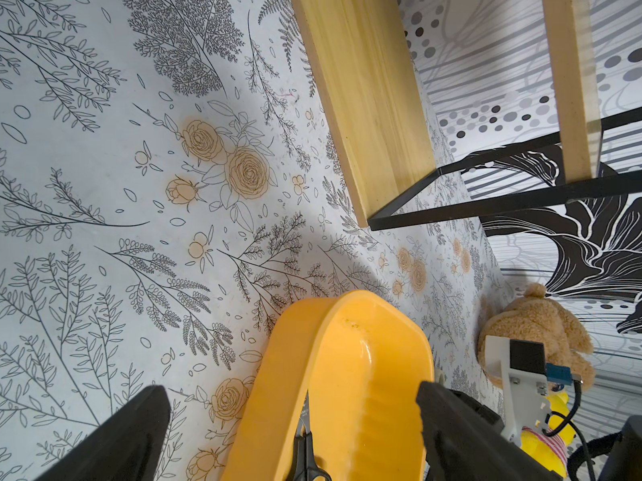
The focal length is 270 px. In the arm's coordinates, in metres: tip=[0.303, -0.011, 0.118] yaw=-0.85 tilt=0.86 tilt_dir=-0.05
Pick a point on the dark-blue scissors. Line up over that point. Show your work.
Dark-blue scissors: pixel (305, 463)
Where the gripper would land: (183, 338)
Gap right in the picture ~ 0.096 m
Gap up in the picture ~ -0.103 m
Picture right, in the arm's axes = (cos(yaw), sin(yaw)) = (cos(-0.85), sin(-0.85)) = (0.660, -0.751)
Picture up, in the arm's axes = (-sin(yaw), cos(yaw)) = (0.751, 0.660)
Move = gap right * picture right + gap up * picture up = 0.096 * (0.660, -0.751) + (-0.103) * (0.751, 0.660) = (-0.014, -0.140) m
Target = tip + move = (0.303, -0.011) + (-0.014, -0.140) = (0.289, -0.151) m
Distance to move = sqrt((-0.014)**2 + (-0.140)**2) = 0.141 m
Lined up to begin with (within 0.02 m)? 0.141 >= 0.02, so no
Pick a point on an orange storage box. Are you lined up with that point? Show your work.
Orange storage box: pixel (348, 349)
Where the gripper would land: (183, 338)
Gap right in the picture ~ 0.160 m
Gap up in the picture ~ -0.031 m
Picture right, in the arm's axes = (cos(yaw), sin(yaw)) = (cos(-0.85), sin(-0.85)) = (0.660, -0.751)
Picture up, in the arm's axes = (-sin(yaw), cos(yaw)) = (0.751, 0.660)
Move = gap right * picture right + gap up * picture up = 0.160 * (0.660, -0.751) + (-0.031) * (0.751, 0.660) = (0.082, -0.141) m
Target = tip + move = (0.303, -0.011) + (0.082, -0.141) = (0.385, -0.152) m
Distance to move = sqrt(0.082**2 + (-0.141)**2) = 0.163 m
Lined up (within 0.02 m)? 0.163 >= 0.02, so no
